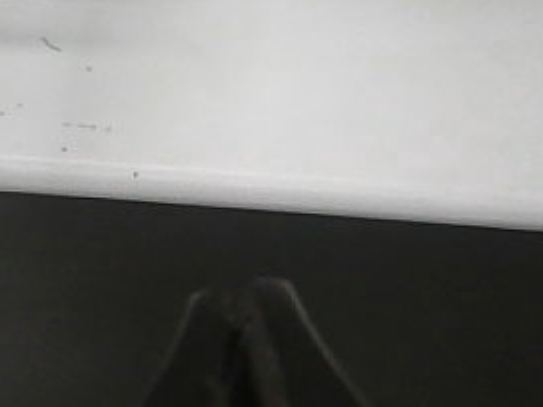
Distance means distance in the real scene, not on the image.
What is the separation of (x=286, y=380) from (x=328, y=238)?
0.91 m

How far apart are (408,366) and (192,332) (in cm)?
100.9

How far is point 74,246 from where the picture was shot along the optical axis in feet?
3.77

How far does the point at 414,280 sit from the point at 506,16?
2.303ft

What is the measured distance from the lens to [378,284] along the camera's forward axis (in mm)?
1102

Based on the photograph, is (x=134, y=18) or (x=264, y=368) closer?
(x=264, y=368)

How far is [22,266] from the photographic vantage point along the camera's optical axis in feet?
3.81

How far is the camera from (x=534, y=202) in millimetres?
387

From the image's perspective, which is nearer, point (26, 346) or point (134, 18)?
point (134, 18)

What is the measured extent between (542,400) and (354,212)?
74.3cm

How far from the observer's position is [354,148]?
397mm

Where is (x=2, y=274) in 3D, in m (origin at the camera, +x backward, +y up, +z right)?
(-1.161, -0.083, -0.316)

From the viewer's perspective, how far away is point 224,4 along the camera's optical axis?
420 mm

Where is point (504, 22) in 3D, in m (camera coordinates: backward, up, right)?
(-0.412, 0.076, 0.098)

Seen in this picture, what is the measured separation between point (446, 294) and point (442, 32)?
725 millimetres

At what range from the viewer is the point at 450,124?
39.8 cm

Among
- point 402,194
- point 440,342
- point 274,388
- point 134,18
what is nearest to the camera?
point 274,388

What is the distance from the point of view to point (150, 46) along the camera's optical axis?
415 mm

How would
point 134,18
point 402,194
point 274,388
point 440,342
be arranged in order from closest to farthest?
point 274,388 < point 402,194 < point 134,18 < point 440,342

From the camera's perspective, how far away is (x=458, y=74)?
0.41 meters

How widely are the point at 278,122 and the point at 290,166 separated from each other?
0.065ft

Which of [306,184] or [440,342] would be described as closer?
[306,184]

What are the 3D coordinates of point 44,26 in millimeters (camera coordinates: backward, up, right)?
(-420, 77, -99)
